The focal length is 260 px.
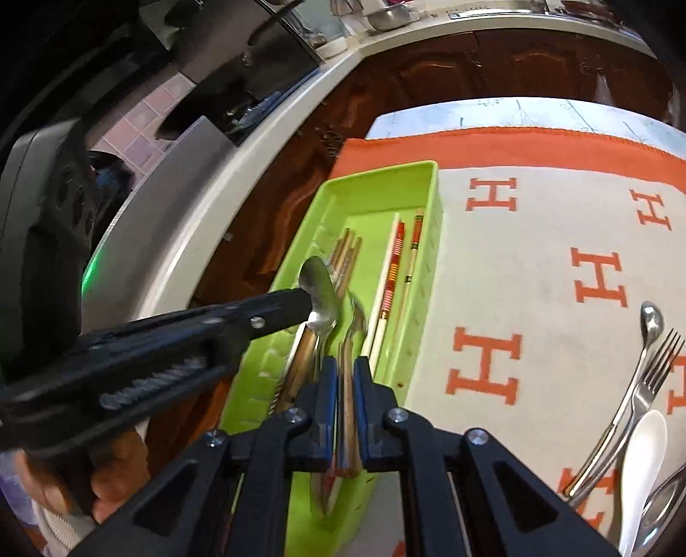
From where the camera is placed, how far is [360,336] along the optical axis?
0.192 meters

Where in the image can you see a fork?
[643, 385]

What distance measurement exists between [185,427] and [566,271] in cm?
42.6

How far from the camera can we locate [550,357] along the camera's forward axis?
0.121 m

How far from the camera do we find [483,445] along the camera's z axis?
0.201ft

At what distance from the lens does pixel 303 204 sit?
43.5cm

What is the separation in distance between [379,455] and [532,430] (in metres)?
0.111

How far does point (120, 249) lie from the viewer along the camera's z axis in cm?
22.8

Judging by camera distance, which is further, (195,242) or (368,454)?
(195,242)

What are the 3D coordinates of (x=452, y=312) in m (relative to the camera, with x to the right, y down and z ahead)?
(0.076, 0.012, 0.171)

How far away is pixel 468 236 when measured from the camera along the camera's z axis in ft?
0.624

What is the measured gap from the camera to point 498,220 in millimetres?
181

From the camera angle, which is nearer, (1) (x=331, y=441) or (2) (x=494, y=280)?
(1) (x=331, y=441)

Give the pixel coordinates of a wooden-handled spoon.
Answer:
(348, 411)

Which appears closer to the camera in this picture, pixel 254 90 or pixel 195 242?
pixel 195 242

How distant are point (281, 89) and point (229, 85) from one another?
0.179m

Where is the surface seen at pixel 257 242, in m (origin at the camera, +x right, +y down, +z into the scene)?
(-0.126, -0.078, 0.364)

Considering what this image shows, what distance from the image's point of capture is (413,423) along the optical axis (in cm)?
7.5

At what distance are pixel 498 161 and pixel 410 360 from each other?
21.5cm
